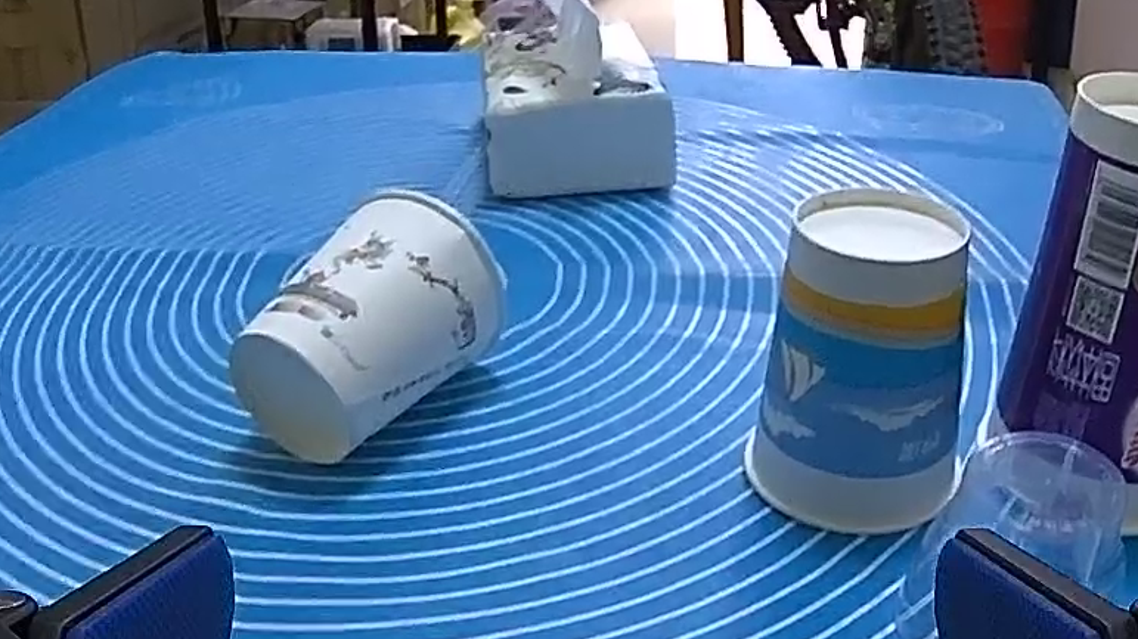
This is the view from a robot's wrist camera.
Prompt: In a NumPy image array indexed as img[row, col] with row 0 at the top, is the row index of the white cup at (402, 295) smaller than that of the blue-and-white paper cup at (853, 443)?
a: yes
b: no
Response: a

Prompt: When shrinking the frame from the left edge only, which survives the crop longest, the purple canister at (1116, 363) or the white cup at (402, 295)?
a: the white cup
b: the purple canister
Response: b

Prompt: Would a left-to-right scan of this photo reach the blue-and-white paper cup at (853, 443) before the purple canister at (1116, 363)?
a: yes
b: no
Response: a

